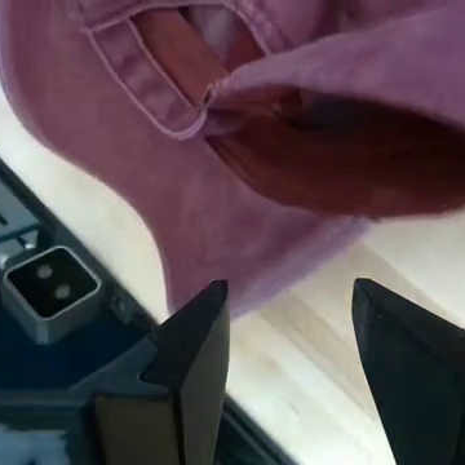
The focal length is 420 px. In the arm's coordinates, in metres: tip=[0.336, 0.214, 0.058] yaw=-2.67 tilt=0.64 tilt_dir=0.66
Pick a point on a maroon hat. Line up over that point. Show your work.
Maroon hat: at (265, 115)
Where the gripper would land: (392, 214)
Gap right in the image ≈ -0.044 m
Gap up in the image ≈ 0.035 m
Image right, in the arm's axes = (cos(yaw), sin(yaw)) = (cos(-2.67), sin(-2.67)) = (-0.891, -0.454)
Image up, in the arm's axes = (-sin(yaw), cos(yaw)) = (0.454, -0.891)
Move = gap right × image right + gap up × image up = -0.044 × (-0.891, -0.454) + 0.035 × (0.454, -0.891) = (0.055, -0.011) m
Goal = tip + move = (0.336, 0.214) + (0.055, -0.011) = (0.391, 0.203) m
Distance to move = √(0.055² + (-0.011)²) = 0.056 m
Lined up before the move (within 0.02 m)? 0.056 ≥ 0.02, so no
